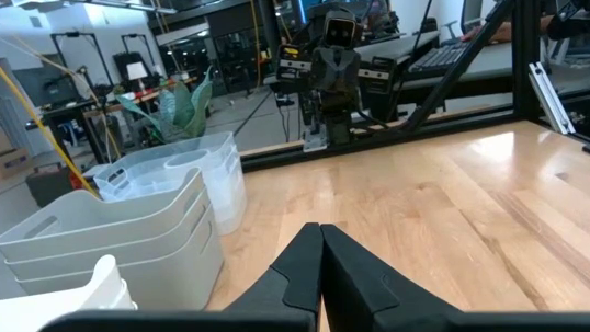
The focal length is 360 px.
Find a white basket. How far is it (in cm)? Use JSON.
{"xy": [35, 239], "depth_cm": 33.5}
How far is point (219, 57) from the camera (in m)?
4.597
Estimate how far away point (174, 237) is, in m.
0.340
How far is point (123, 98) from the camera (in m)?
0.675
